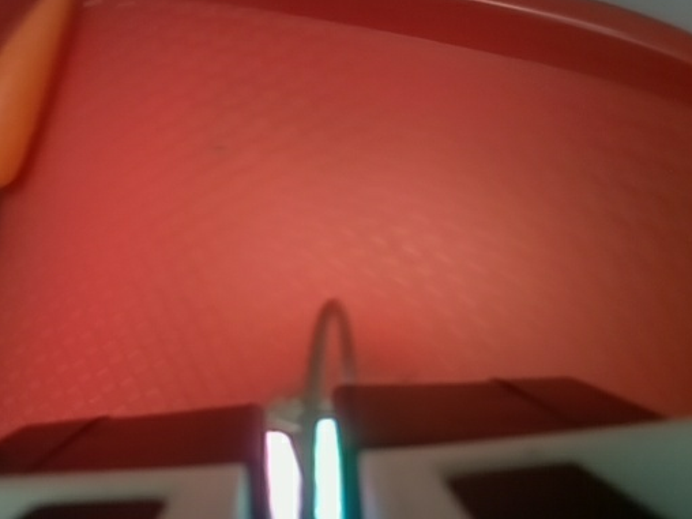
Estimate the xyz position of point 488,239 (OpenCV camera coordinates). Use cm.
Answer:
(4.8, -0.7, 15.7)

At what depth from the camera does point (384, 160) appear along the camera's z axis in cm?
16.3

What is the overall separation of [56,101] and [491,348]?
0.20 metres

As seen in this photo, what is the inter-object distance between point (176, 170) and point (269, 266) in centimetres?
5.3

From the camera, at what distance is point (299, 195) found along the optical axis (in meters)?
0.16

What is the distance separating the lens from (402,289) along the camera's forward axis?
0.517 ft

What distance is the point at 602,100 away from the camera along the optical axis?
158 mm

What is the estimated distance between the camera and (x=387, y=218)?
0.16 metres

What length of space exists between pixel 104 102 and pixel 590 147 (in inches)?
7.24

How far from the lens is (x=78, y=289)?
168mm

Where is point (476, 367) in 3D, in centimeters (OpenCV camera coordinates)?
(4.4, 3.6, 15.3)

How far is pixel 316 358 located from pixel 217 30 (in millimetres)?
133

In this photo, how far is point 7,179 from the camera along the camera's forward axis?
0.17m

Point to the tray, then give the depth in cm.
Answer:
(367, 184), 16.2 cm

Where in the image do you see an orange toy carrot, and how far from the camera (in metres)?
[6,102], 0.161 metres

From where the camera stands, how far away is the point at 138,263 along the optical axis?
0.547 ft
